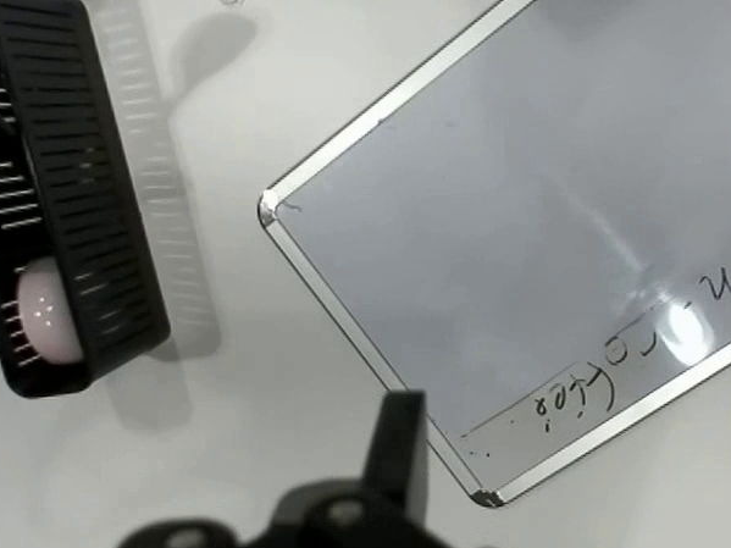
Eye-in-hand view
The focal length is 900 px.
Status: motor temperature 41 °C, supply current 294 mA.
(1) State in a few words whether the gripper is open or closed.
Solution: Can't tell from this view.
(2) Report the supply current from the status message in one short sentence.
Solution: The supply current is 294 mA.
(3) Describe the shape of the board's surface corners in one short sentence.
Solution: The board's visible corners are slightly rounded.
(4) closest to cam between pixel column 481, row 145 and pixel column 106, row 429?
Solution: Pixel column 481, row 145
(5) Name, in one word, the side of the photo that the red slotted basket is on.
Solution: Black
(6) Given 48 centimeters, is the box seen at column 87, row 176 nearer the camera than that?
Solution: No
(7) Distance between pixel column 106, row 429 and the box seen at column 87, row 176 please
Roughly is fine.
Solution: 21 centimeters
